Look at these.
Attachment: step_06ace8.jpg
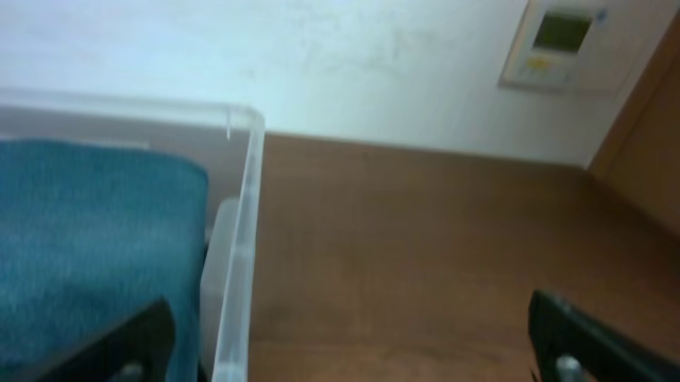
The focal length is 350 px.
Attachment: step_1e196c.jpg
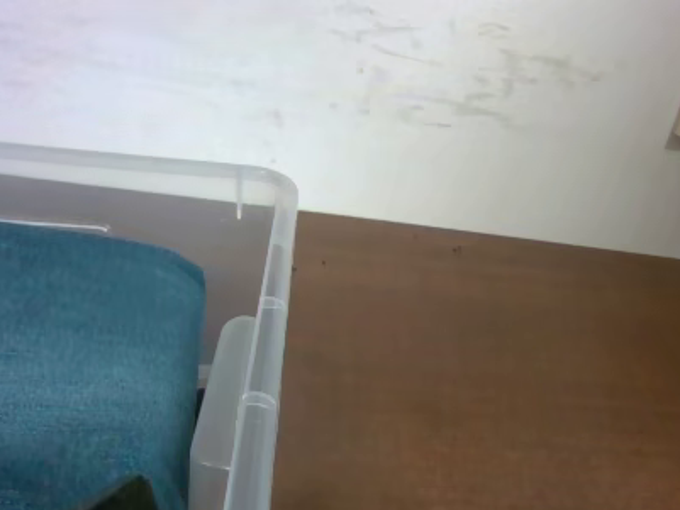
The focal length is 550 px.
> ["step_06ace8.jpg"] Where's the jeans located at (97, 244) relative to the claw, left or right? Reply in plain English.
My answer: left.
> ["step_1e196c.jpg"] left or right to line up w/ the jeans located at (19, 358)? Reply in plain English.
Looks like left.
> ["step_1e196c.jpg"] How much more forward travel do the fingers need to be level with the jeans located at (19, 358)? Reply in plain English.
Roughly 10.0 cm ahead of the tips.
